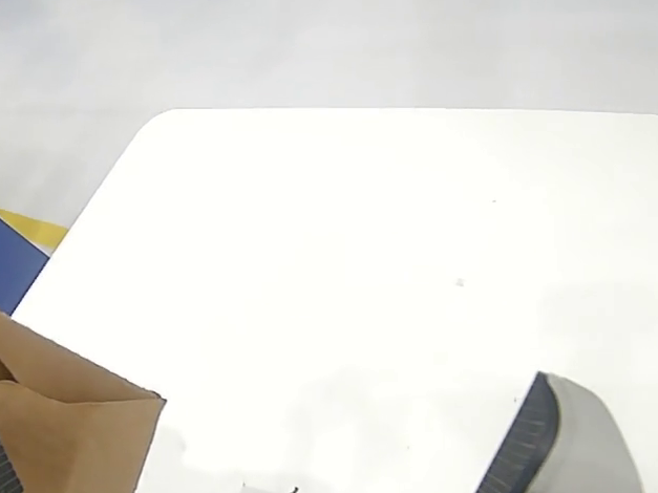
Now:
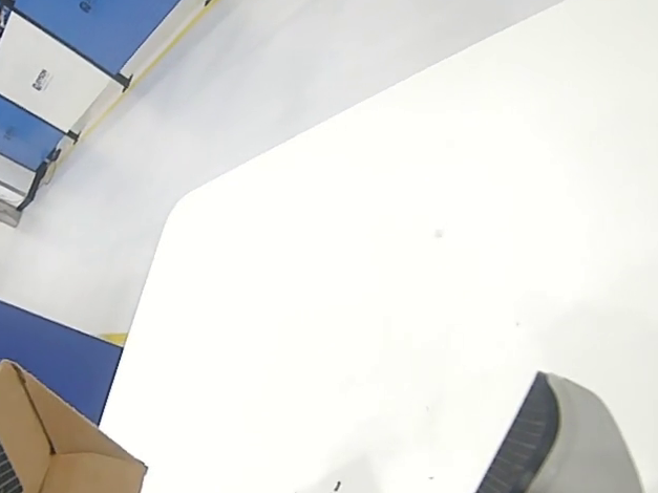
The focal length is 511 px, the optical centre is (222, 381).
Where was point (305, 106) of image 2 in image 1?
[282, 54]
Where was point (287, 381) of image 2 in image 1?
[257, 363]
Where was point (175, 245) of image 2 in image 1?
[147, 162]
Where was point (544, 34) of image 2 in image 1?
[608, 128]
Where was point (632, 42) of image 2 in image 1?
out of view
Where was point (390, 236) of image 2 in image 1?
[407, 259]
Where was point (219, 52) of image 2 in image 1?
out of view
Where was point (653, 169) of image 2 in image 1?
out of view
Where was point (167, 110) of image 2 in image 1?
out of view
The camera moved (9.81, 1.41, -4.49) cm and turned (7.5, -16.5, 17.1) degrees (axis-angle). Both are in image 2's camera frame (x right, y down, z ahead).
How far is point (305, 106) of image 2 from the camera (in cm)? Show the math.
In image 1: (282, 54)
Lens distortion: too large to triangulate
Depth by eye: about 189.0 cm
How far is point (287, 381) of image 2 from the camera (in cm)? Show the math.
In image 1: (257, 363)
Lens distortion: small
With the camera's turn undone = (257, 363) rotated by (-7.5, 16.5, -17.1) degrees = (413, 397)
Shift in x = 413 - 287 = 126 px
Pixels from centre = 413 - 222 = 191 px
Depth = (focal length * move right - pixels from centre * move ahead) / shift = (511 * 9.81 - 191 * (-4.49)) / 126 = (5012.91 - (-857.59)) / 126 = 5870.5 / 126 = 46.6 cm
